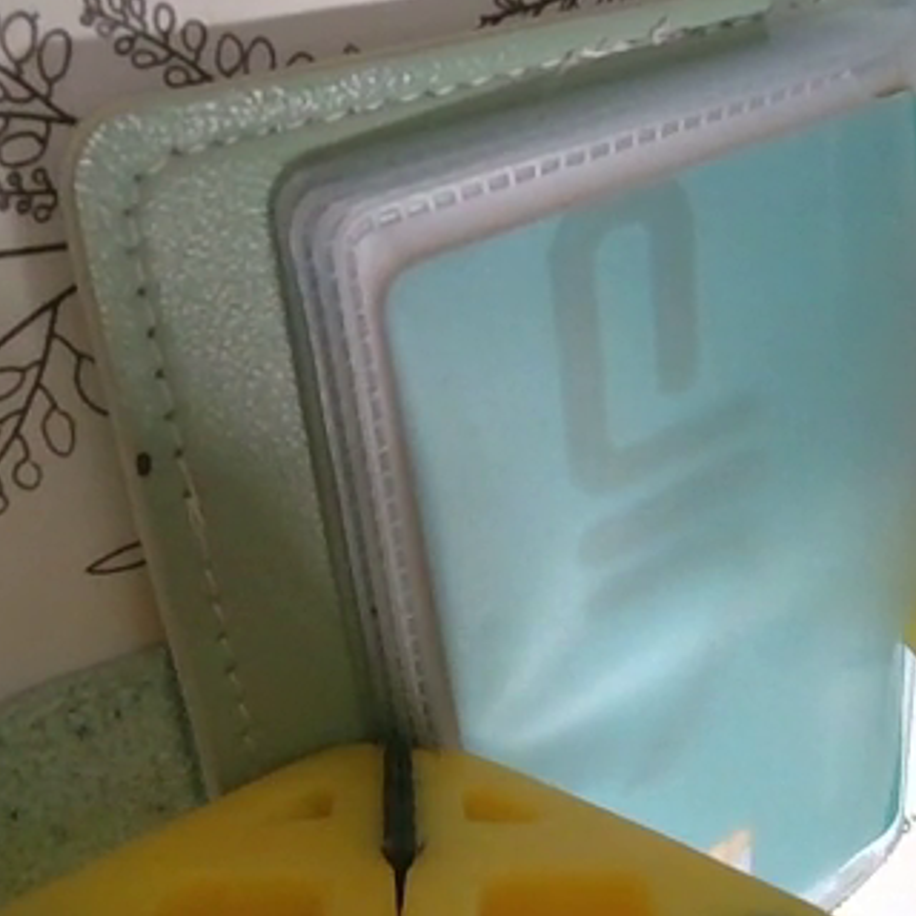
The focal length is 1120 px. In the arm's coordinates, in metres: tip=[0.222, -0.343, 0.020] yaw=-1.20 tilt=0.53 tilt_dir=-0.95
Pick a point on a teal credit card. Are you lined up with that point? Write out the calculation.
Teal credit card: pixel (674, 407)
Spot straight below the gripper: (363, 766)
Offset right in the image ≈ 0.024 m
Offset up in the image ≈ 0.032 m
Image right, in the arm's axes = (cos(yaw), sin(yaw)) = (cos(-1.20), sin(-1.20)) = (0.362, -0.932)
Image up, in the arm's axes = (-sin(yaw), cos(yaw)) = (0.932, 0.362)
Move = offset right × image right + offset up × image up = 0.024 × (0.362, -0.932) + 0.032 × (0.932, 0.362) = (0.039, -0.011) m
Target = tip + move = (0.222, -0.343) + (0.039, -0.011) = (0.261, -0.354) m
Distance to move = √(0.039² + (-0.011)²) = 0.041 m
Lined up (within 0.02 m)? 0.041 ≥ 0.02, so no
